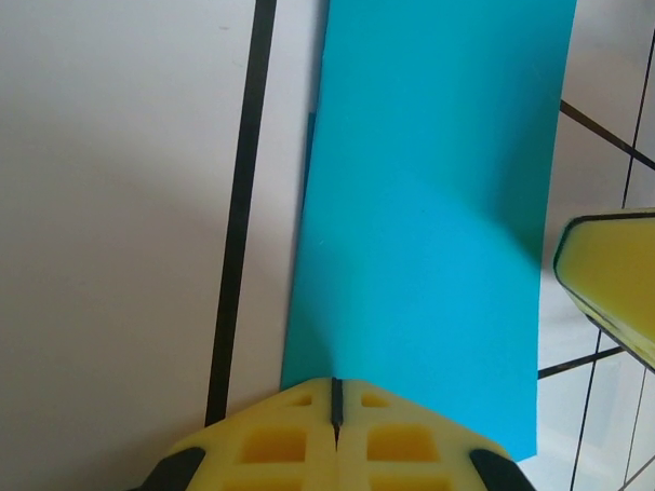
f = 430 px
point 52,437 distance to camera ... 6.2 cm
less depth (point 202,85 vs point 565,301) ... point 202,85
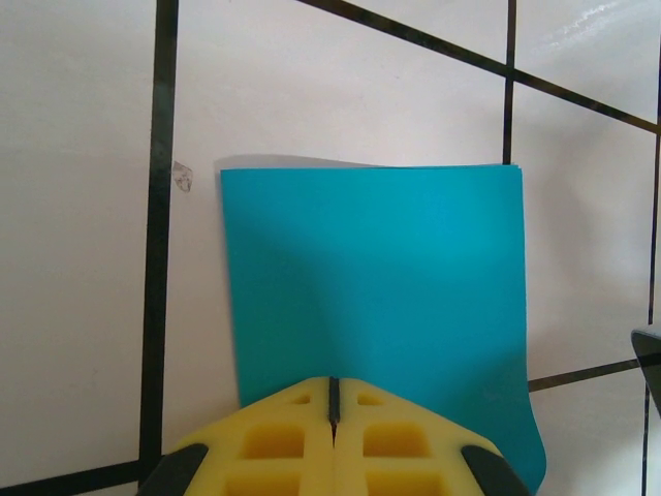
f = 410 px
point 306,36 distance to camera ... 9.1 cm
less depth (point 660,160 vs point 478,295) ... point 478,295
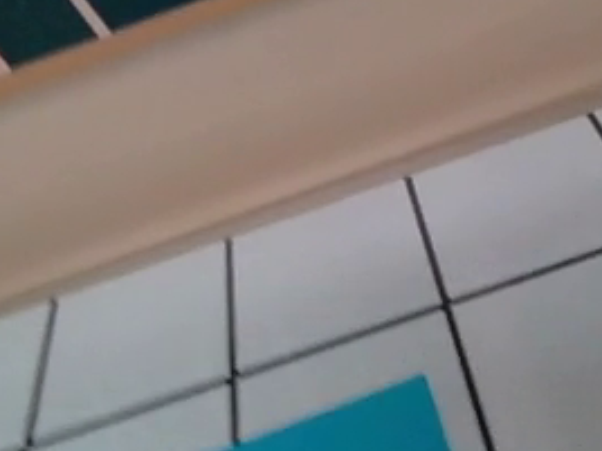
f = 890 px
point 268,274 distance to camera ... 44.2 cm
